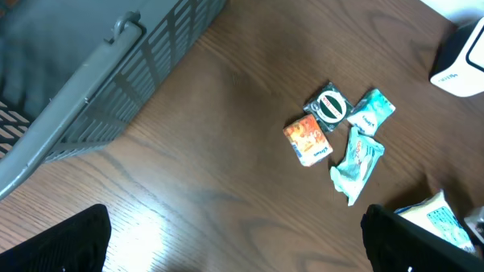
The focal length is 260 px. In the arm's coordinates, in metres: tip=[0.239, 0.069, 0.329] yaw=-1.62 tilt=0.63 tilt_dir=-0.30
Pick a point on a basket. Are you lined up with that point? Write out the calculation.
Basket: pixel (63, 113)
Spot straight below the gripper: (197, 178)
Offset right in the image ≈ -0.085 m
Offset up in the image ≈ 0.048 m
Image right, in the arm's axes = (cos(yaw), sin(yaw)) = (cos(-1.62), sin(-1.62)) = (-0.049, -0.999)
Image up, in the arm's axes = (-sin(yaw), cos(yaw)) = (0.999, -0.049)
Move = offset right · image right + offset up · image up = -0.085 · (-0.049, -0.999) + 0.048 · (0.999, -0.049) = (0.052, 0.083) m
Target = tip + move = (0.239, 0.069) + (0.052, 0.083) = (0.291, 0.152) m
Distance to move = √(0.052² + 0.083²) = 0.098 m
Lined up (within 0.02 m)? 0.098 ≥ 0.02, so no
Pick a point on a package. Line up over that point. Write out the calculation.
Package: pixel (350, 174)
Spot straight below the gripper: (197, 178)
Offset right in the image ≈ 0.257 m
Offset up in the image ≈ 0.007 m
Image right, in the arm's axes = (cos(yaw), sin(yaw)) = (cos(-1.62), sin(-1.62)) = (-0.049, -0.999)
Image up, in the arm's axes = (-sin(yaw), cos(yaw)) = (0.999, -0.049)
Move = offset right · image right + offset up · image up = 0.257 · (-0.049, -0.999) + 0.007 · (0.999, -0.049) = (-0.006, -0.257) m
Target = tip + move = (0.239, 0.069) + (-0.006, -0.257) = (0.233, -0.188) m
Distance to move = √((-0.006)² + (-0.257)²) = 0.257 m
Already lined up (within 0.02 m)? 0.257 ≥ 0.02, so no
